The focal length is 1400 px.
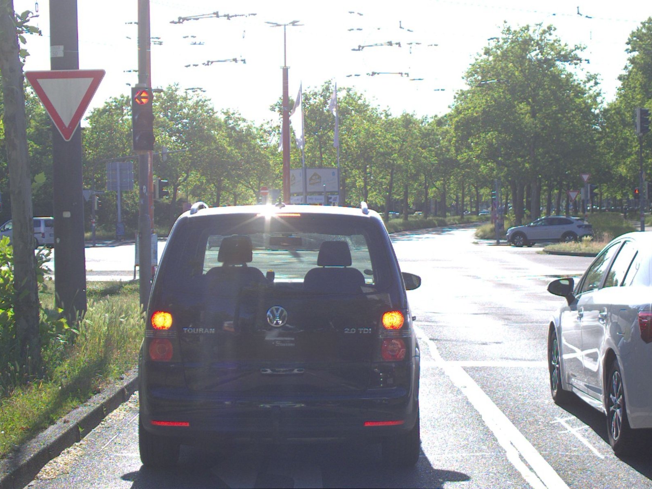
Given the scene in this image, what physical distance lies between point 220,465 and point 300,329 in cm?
119

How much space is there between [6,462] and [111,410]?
244cm

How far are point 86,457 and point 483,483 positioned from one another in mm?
2635

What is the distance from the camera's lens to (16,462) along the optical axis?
818 cm

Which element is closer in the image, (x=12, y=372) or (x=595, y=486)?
(x=595, y=486)

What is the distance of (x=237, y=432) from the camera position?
7988 millimetres

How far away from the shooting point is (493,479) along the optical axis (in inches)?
329

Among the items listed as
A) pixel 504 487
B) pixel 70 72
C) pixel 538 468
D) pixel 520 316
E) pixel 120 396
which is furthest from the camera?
pixel 520 316

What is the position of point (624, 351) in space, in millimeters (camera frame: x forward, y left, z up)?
(8981, -1918, -685)

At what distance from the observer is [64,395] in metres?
10.9

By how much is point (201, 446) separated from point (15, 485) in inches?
54.1

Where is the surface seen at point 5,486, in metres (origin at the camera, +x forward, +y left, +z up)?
(7.38, 1.70, -1.27)

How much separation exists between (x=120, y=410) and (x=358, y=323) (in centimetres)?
346

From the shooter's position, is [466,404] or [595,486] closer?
[595,486]

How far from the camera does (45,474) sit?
8155mm

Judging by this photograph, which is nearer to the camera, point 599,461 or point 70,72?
point 599,461

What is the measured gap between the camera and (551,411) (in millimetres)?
11402

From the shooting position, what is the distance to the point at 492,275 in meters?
39.9

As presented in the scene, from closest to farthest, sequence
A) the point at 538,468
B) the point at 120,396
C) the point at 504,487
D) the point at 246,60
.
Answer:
the point at 504,487
the point at 538,468
the point at 120,396
the point at 246,60

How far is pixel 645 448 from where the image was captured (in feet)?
28.8

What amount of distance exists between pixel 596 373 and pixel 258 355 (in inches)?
126

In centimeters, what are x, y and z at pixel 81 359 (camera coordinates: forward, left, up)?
(1353, 237, -111)

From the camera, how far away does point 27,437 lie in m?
9.05
